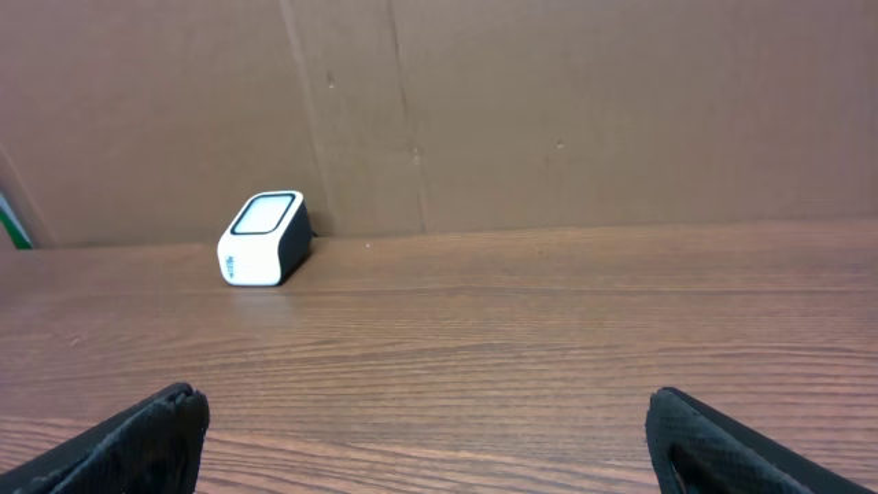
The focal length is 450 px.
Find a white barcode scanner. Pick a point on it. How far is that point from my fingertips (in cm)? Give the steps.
Where the fingertips would meet: pixel (434, 408), depth ~ 9.5 cm
White barcode scanner: pixel (264, 246), depth ~ 55.5 cm
Ahead = object depth - fingertip depth = 55.5 - 9.5 = 46.0 cm
Right of the fingertips ~ -21.3 cm
Down from the fingertips ~ -3.3 cm
Distance = sqrt(ahead**2 + right**2 + down**2) = sqrt(46.0**2 + (-21.3)**2 + (-3.3)**2) = 50.8 cm
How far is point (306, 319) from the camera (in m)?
0.491
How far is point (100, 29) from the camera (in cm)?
64.7
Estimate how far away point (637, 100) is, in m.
0.532
